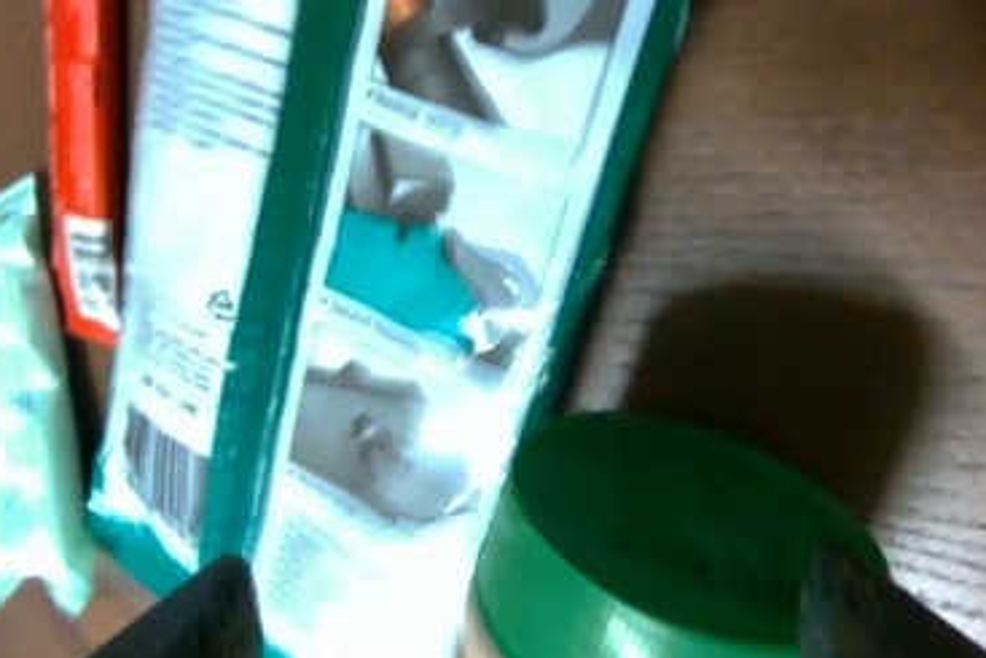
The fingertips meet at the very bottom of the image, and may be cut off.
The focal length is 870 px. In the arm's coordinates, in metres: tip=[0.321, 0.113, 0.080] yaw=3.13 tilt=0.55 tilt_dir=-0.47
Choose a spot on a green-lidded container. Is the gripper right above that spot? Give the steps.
Green-lidded container: pixel (662, 527)
Where the gripper would land: (718, 422)
Gap right in the image ≈ 0.000 m
Gap up in the image ≈ -0.009 m
Image right, in the arm's axes = (cos(yaw), sin(yaw)) = (cos(3.13), sin(3.13)) = (-1.000, 0.012)
Image up, in the arm's axes = (-sin(yaw), cos(yaw)) = (-0.012, -1.000)
Move = gap right × image right + gap up × image up = 0.000 × (-1.000, 0.012) + (-0.009) × (-0.012, -1.000) = (0.000, 0.009) m
Target = tip + move = (0.321, 0.113) + (0.000, 0.009) = (0.321, 0.122) m
Distance to move = √(0.000² + 0.009²) = 0.009 m
Lined up (within 0.02 m)? 0.009 < 0.02, so yes
